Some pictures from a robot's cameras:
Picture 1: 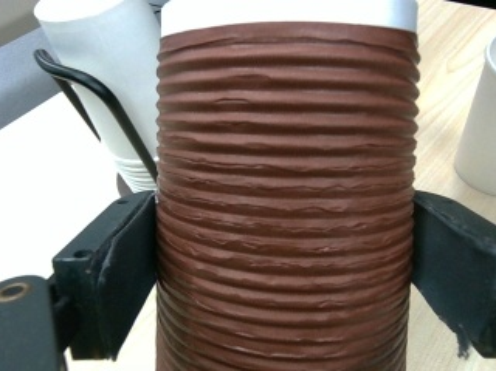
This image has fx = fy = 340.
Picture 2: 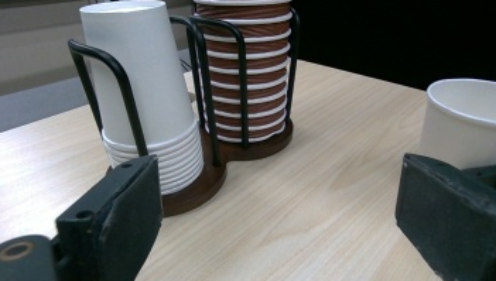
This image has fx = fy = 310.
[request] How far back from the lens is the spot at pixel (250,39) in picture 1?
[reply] The distance between the lens and the spot at pixel (250,39) in picture 1 is 6.1 centimetres.
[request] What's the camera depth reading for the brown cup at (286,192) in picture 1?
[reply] Measured from the camera, the brown cup at (286,192) in picture 1 is 6.3 centimetres away.
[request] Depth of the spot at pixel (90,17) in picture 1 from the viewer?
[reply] The camera is separated from the spot at pixel (90,17) in picture 1 by 15.6 centimetres.
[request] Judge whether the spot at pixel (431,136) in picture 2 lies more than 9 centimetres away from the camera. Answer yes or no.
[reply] yes
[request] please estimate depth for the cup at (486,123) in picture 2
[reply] The camera is separated from the cup at (486,123) in picture 2 by 17.4 centimetres.
